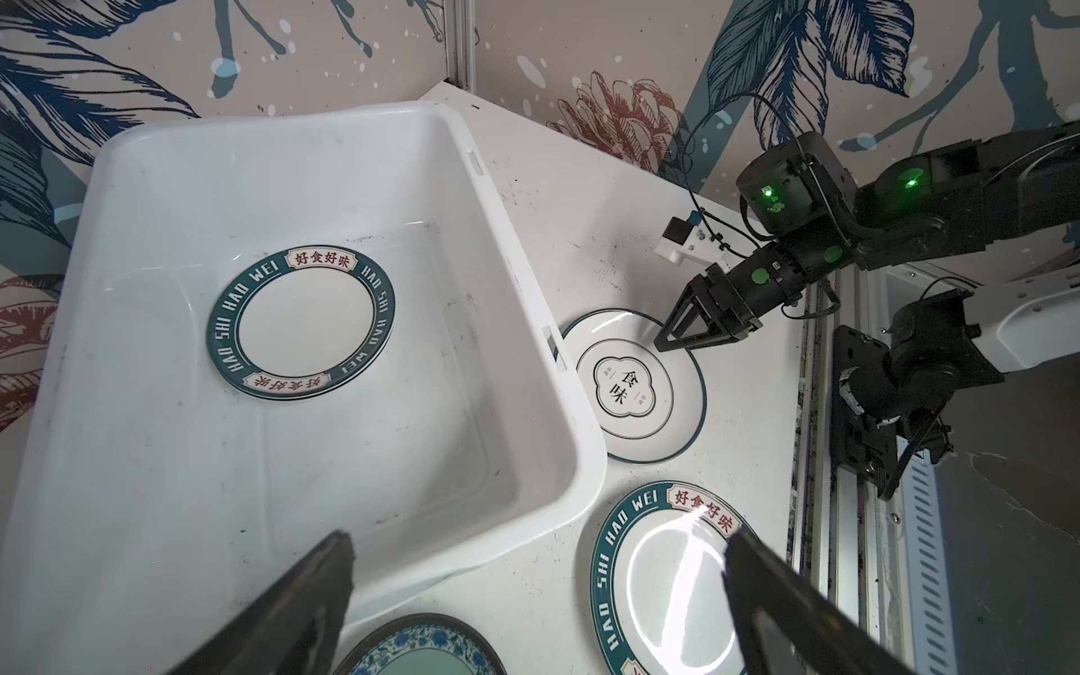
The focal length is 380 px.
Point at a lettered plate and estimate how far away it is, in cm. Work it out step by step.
Location: (643, 385)
Edges: (613, 308), (672, 456)
Apparent span = √((672 - 613)² + (456 - 308)²) = 159 px
True span ≈ 18.1 cm
Distance from the camera = focal length · true span / apparent span = 380 · 18.1 / 159 = 43.3 cm
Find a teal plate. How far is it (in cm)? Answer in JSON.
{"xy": [425, 643], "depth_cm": 30.3}
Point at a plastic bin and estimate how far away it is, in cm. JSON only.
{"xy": [185, 484], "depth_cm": 30.6}
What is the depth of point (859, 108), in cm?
52.0
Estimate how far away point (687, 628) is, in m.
0.337
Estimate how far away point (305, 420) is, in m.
0.375
